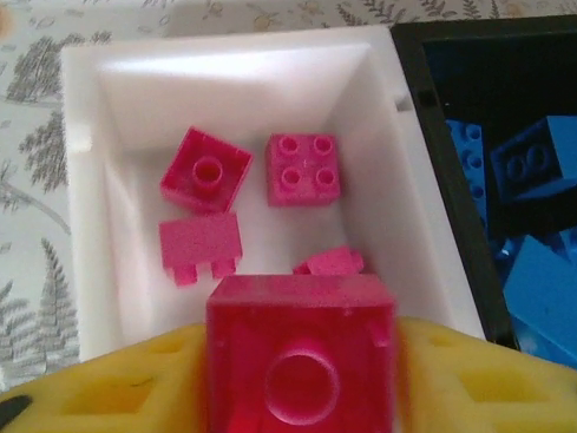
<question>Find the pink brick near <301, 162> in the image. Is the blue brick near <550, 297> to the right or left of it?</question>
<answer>Right</answer>
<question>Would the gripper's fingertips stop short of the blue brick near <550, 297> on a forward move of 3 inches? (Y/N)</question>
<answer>N</answer>
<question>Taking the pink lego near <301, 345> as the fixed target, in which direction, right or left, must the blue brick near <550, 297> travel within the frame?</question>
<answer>Left</answer>
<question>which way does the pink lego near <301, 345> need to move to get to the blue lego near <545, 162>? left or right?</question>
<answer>Right</answer>
